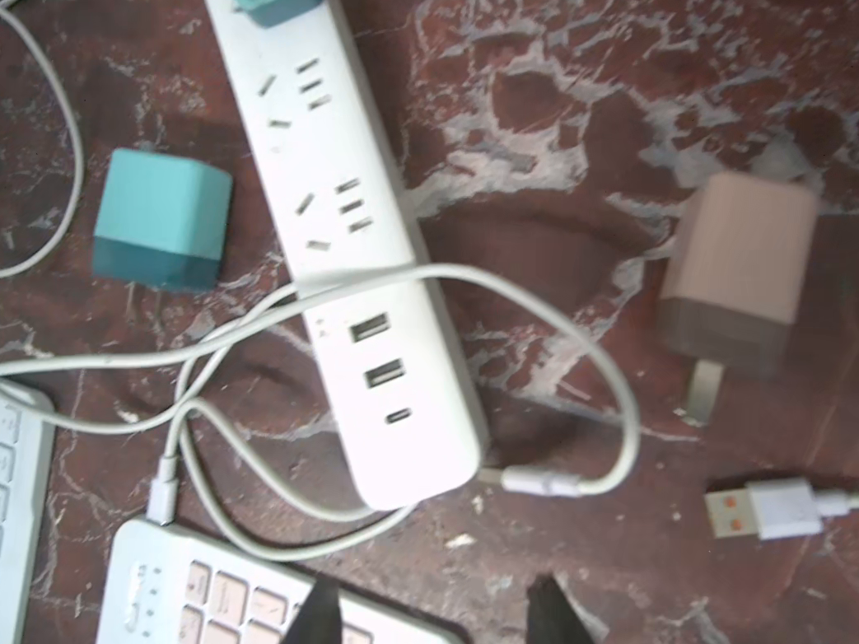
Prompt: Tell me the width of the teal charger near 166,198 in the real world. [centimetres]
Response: Close to 4.5 cm.

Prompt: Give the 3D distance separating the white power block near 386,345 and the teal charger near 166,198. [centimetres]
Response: approx 9.7 cm

